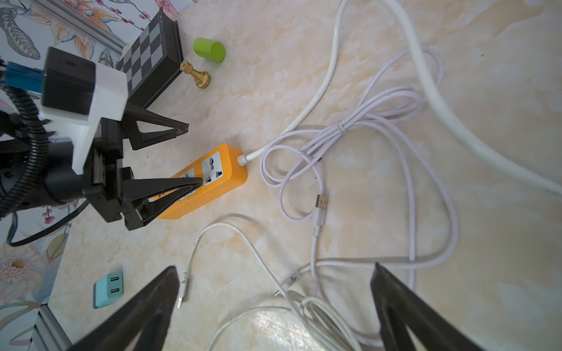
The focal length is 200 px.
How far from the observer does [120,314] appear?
0.064 m

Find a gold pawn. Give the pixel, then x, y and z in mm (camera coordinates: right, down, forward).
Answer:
(196, 75), at (-133, -148, 334)

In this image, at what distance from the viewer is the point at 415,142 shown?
175mm

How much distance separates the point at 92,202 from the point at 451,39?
0.356m

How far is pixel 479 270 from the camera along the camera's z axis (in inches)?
5.49

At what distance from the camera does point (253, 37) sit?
31.4cm

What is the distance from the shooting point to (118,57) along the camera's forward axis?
0.659m

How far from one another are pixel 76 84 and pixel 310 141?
19.3cm

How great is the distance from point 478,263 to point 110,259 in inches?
21.69

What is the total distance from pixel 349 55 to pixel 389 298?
0.744 feet

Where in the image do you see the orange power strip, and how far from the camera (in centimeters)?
(209, 176), 24.8 centimeters

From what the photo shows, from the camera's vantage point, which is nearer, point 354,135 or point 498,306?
point 498,306

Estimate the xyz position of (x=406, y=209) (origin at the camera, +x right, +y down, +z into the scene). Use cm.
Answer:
(11.3, 3.3, 16.9)

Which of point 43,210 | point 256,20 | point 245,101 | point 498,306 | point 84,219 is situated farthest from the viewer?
point 43,210

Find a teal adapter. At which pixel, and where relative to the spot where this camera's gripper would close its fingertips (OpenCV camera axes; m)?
(107, 289), offset (-0.286, 0.143, 0.240)

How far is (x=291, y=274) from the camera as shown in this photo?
20.7cm

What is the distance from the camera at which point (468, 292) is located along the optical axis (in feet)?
0.460

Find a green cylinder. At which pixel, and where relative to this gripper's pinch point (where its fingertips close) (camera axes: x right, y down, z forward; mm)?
[209, 50], offset (-107, -232, 227)

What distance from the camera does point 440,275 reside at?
14.9 centimetres

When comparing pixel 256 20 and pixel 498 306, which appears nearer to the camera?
pixel 498 306

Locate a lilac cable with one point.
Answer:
(350, 127)

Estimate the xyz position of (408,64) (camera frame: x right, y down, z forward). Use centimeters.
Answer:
(13.1, -9.5, 19.2)
